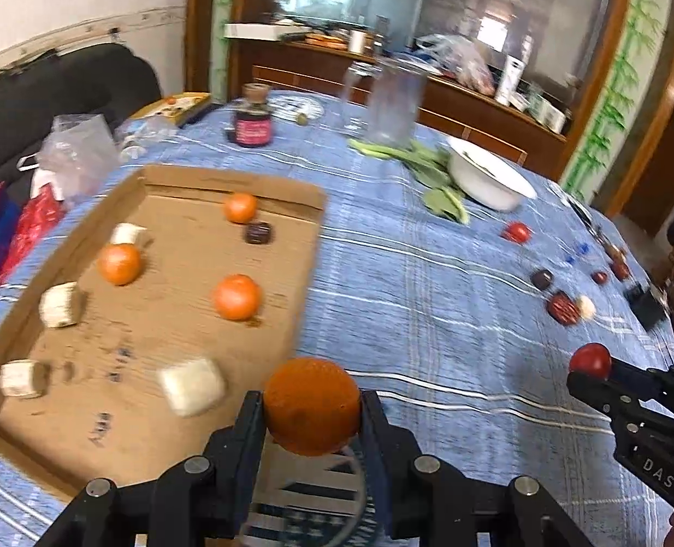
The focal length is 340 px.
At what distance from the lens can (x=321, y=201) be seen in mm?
314

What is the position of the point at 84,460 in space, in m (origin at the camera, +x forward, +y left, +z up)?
(0.134, 0.150, -0.107)

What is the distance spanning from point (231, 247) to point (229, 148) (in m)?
0.210

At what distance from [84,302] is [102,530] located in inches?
9.19

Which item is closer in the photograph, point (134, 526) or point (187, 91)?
point (134, 526)

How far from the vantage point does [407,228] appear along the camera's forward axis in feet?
1.179

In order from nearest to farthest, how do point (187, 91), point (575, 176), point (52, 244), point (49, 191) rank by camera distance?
point (52, 244) < point (49, 191) < point (575, 176) < point (187, 91)

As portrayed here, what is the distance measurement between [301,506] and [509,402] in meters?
0.177

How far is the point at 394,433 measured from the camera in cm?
8.5

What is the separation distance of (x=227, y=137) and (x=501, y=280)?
1.310ft

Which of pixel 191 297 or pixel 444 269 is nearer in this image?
pixel 191 297

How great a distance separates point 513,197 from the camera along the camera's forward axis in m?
0.411

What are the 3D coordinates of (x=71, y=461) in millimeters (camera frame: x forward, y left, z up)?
(130, 160, -109)

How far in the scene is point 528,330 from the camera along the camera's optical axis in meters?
0.290

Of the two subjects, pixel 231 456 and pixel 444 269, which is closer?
pixel 231 456

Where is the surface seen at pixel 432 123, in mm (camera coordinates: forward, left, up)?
(940, -298, 469)

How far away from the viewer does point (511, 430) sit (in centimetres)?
20.9

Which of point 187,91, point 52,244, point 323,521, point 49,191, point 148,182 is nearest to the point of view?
point 323,521

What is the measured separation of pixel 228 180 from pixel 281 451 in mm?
252

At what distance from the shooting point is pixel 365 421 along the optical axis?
9.6 cm

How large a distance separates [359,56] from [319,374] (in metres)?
1.060

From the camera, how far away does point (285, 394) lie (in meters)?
0.103

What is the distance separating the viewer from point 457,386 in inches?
9.06
